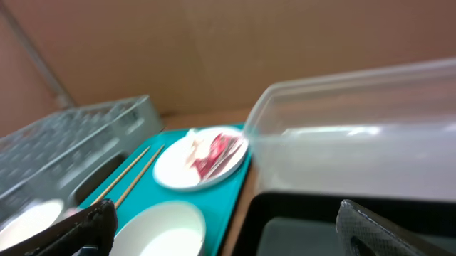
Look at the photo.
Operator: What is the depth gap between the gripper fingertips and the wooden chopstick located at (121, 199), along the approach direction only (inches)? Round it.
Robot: Around 10 in
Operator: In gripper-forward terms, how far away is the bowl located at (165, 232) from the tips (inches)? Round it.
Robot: Around 6 in
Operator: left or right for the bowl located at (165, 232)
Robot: Left
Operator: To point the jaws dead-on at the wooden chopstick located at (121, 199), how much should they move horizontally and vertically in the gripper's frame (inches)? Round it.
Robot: Left 8 in; down 9 in
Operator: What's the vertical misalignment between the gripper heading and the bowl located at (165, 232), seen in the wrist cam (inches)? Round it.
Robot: Down 7 in
